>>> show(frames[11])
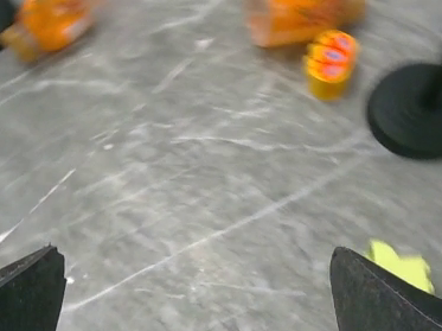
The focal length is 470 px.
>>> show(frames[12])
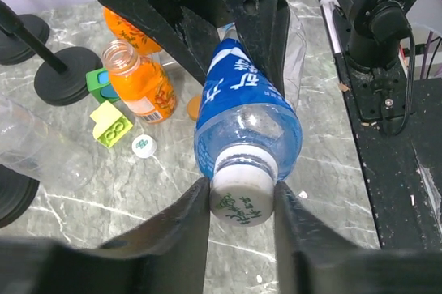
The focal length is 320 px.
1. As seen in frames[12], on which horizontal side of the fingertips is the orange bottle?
Left
